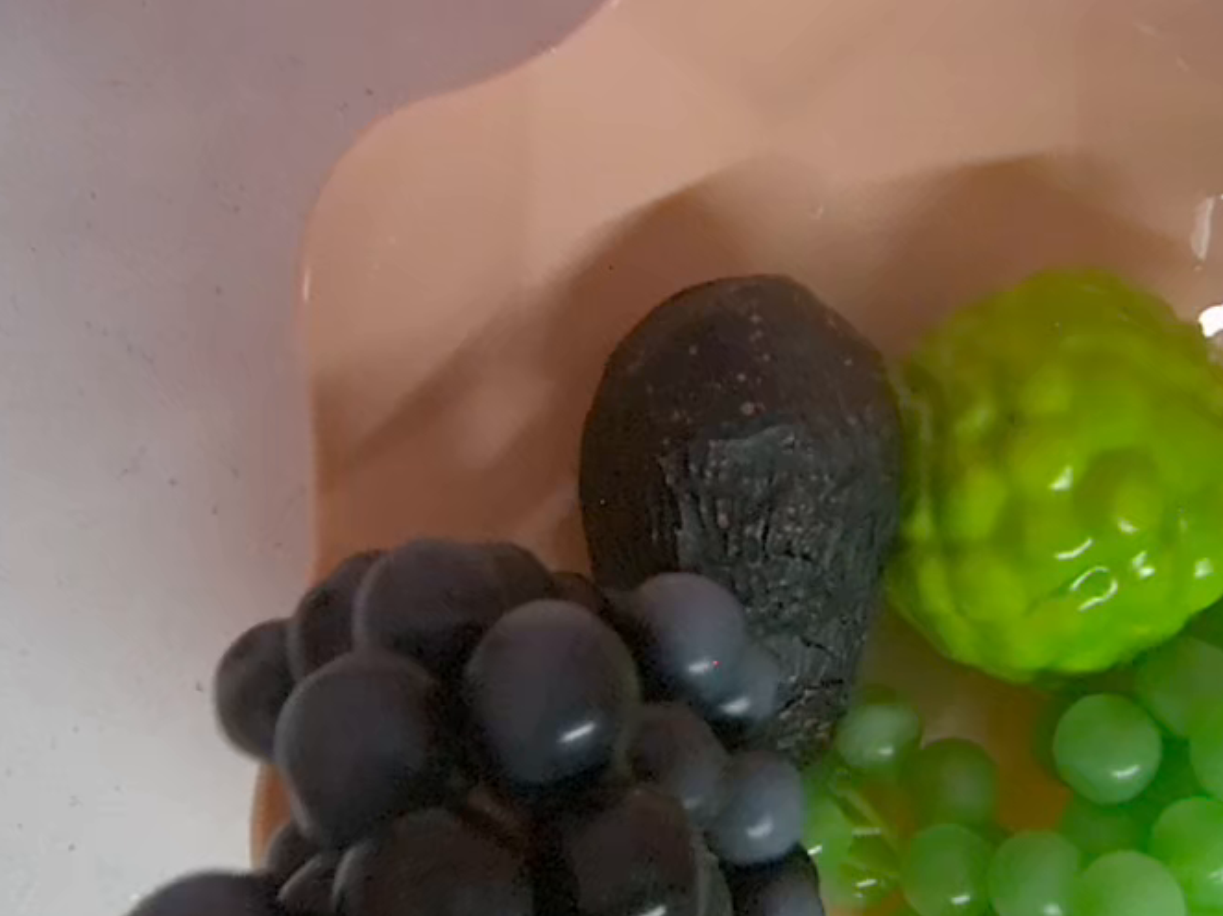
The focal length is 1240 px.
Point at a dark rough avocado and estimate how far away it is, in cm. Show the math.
Location: (739, 473)
Opposite edges: (580, 466), (892, 544)
Span in the image = √((892 - 580)² + (544 - 466)²) = 322 px
Physical span ≈ 5.6 cm
Distance from the camera = focal length · physical span / span in the image = 1240 · 5.6 / 322 = 21.6 cm
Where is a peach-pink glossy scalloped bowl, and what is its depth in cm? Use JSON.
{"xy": [887, 96], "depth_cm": 23.7}
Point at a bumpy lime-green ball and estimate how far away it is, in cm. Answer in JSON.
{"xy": [1072, 405], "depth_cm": 21.0}
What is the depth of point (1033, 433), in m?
0.212
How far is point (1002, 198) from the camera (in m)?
0.257
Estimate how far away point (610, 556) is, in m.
0.220
